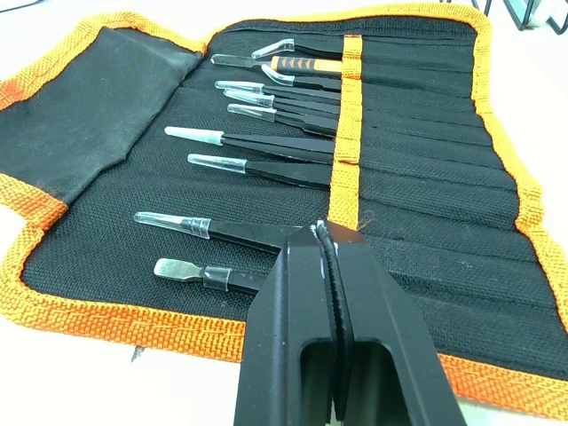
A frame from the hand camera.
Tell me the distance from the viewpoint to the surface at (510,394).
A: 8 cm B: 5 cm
A

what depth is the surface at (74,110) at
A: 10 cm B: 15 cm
B

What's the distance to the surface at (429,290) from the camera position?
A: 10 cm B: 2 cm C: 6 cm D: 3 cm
A

